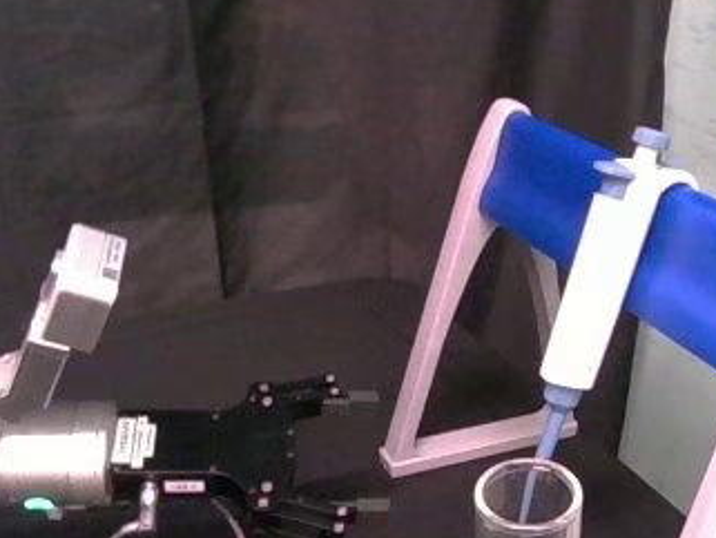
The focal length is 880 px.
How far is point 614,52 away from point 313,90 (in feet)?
1.04

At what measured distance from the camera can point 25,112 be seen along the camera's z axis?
80.3 cm

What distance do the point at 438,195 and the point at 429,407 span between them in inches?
12.26

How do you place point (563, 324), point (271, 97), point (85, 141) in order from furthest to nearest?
1. point (271, 97)
2. point (85, 141)
3. point (563, 324)

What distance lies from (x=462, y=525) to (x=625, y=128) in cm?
51.8

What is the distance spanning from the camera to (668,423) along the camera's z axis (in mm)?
1052

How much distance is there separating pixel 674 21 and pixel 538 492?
901 mm

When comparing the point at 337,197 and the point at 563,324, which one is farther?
the point at 337,197

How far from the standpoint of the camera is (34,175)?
2.711 ft

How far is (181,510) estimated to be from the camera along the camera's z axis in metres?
0.61

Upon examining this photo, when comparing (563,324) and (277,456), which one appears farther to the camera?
(277,456)

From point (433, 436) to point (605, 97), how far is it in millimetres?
454

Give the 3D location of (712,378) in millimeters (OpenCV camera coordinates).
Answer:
(406, 125, 963)

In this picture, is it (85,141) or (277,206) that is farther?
(277,206)

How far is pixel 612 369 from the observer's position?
3.449 ft

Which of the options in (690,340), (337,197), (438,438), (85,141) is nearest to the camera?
(690,340)

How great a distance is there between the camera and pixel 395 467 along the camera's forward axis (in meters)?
0.65

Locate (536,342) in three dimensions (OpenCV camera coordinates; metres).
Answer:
(0.220, 0.091, 1.062)

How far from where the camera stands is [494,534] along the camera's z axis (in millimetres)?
130

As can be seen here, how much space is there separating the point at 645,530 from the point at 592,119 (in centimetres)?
49.4

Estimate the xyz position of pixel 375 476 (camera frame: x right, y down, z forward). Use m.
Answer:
(0.014, 0.155, 0.651)

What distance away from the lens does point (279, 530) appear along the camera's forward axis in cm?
47.5

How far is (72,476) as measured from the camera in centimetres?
46.5
